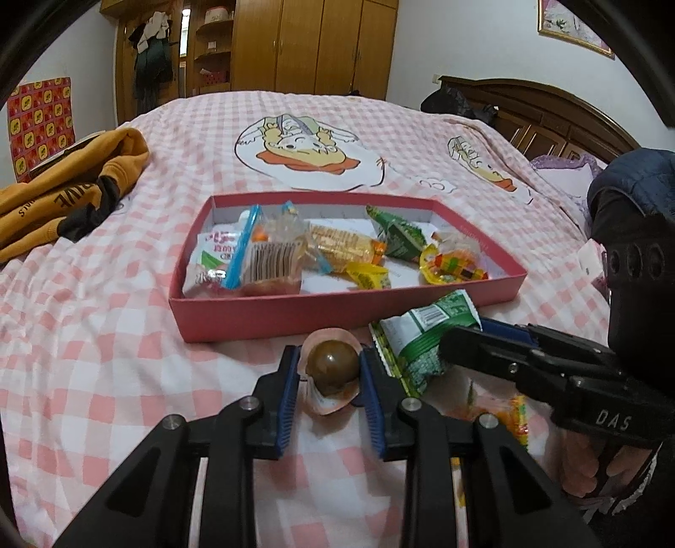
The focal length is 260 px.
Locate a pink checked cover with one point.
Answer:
(85,337)

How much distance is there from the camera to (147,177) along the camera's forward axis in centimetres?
32.1

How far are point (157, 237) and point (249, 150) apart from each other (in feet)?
0.955

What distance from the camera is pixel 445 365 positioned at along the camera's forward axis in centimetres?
11.8

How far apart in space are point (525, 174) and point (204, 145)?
99.4 centimetres

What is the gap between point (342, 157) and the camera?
0.462m

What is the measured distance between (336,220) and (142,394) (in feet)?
0.836

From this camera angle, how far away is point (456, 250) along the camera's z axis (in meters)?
0.188

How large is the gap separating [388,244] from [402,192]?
199 mm

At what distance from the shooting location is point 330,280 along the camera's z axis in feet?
0.639

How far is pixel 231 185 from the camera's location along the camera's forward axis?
12.51 inches

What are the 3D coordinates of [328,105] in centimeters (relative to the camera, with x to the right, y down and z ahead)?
(0.4, -50.7, 58.7)

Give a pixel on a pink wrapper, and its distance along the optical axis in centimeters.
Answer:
(331, 369), 10.9 centimeters

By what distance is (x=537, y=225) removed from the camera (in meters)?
0.400

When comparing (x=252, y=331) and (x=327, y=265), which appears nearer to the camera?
(x=252, y=331)

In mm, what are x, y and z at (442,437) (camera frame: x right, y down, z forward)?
(34, 44, 61)

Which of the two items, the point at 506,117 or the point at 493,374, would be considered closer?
the point at 493,374

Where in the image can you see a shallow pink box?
(295, 310)

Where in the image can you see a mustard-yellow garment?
(63,194)

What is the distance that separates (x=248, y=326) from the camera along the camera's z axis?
0.136 metres

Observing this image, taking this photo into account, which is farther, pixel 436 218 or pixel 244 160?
pixel 244 160
